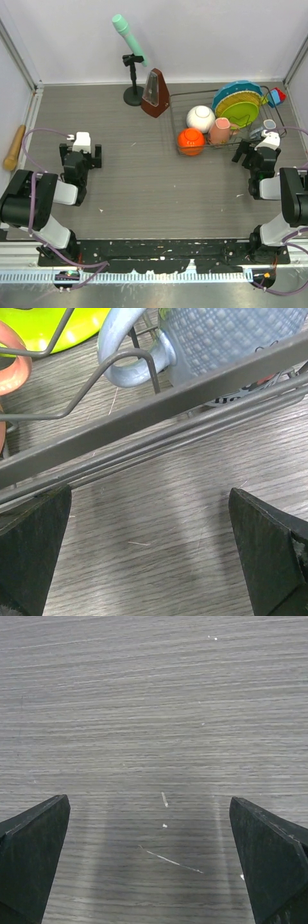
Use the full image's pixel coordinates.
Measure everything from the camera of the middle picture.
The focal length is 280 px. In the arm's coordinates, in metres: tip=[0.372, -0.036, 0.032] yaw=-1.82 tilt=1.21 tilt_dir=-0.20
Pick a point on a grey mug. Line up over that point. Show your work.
Grey mug: pixel (226, 333)
Going straight down, the gripper lands at: (152, 501)
Offset right in the image ≈ 0.040 m
Offset up in the image ≈ 0.046 m
Image right, in the arm's axes = (cos(yaw), sin(yaw)) = (cos(-1.82), sin(-1.82)) = (-0.247, -0.969)
Image up, in the arm's axes = (-sin(yaw), cos(yaw)) = (0.969, -0.247)
Move = offset right × image right + offset up × image up = 0.040 × (-0.247, -0.969) + 0.046 × (0.969, -0.247) = (0.035, -0.050) m
New position = tip + move = (0.372, -0.036) + (0.035, -0.050) = (0.407, -0.086) m
Length of the move = √(0.035² + (-0.050)²) = 0.061 m
Lined up before moving (within 0.02 m)? 0.061 ≥ 0.02, so no
